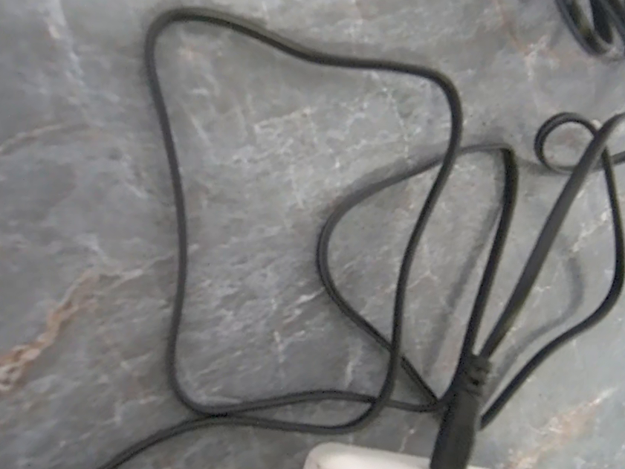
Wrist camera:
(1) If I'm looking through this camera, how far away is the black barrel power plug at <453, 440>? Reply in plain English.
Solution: Measured from the camera, the black barrel power plug at <453, 440> is 0.109 m away.
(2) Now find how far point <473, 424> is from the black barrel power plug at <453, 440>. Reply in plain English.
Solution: The direct distance between the black barrel power plug at <453, 440> and point <473, 424> works out to 0.006 m.
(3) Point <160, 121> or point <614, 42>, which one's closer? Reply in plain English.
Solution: Between point <614, 42> and point <160, 121>, the one closer to the camera is point <160, 121>.
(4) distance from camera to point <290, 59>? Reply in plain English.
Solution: The distance from the camera to point <290, 59> is 0.104 m.
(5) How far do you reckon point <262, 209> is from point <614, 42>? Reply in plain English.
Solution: In the real scene, point <262, 209> and point <614, 42> are separated by 0.126 m, point to point.
